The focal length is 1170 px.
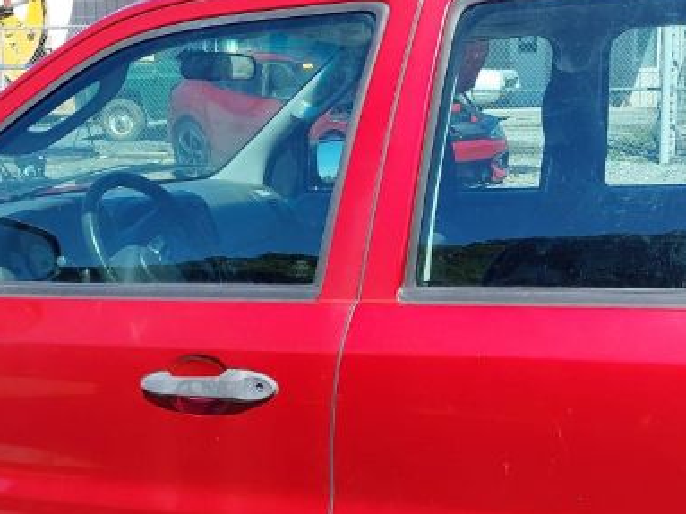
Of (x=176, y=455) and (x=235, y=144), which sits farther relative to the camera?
(x=235, y=144)

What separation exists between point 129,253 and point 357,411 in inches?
30.1

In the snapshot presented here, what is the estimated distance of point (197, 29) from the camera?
253cm

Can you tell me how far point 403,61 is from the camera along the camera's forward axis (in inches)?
90.1

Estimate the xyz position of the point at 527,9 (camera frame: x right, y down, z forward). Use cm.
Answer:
(35, -47, 223)

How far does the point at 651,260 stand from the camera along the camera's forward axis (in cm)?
207

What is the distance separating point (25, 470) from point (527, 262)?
3.79 feet

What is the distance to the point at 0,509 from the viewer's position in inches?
100

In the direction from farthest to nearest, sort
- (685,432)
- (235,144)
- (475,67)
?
(235,144)
(475,67)
(685,432)

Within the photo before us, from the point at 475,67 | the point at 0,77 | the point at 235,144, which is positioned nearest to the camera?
the point at 475,67

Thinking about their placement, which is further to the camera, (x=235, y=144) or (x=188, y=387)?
(x=235, y=144)

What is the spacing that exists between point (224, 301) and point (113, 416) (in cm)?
32

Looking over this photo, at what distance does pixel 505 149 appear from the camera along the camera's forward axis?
7.96ft

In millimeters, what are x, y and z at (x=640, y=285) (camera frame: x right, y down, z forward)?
(532, 51, 2059)

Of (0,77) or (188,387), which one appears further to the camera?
(0,77)

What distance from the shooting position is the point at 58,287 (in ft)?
8.33

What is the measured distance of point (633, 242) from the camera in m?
2.11

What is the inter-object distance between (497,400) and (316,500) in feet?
1.40

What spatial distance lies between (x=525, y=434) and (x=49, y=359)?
102cm

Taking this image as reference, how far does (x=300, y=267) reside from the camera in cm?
234

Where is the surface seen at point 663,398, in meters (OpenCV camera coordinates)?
(0.54, 0.24, 1.92)

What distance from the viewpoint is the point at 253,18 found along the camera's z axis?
2.49 meters

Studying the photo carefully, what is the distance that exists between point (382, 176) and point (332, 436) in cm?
51
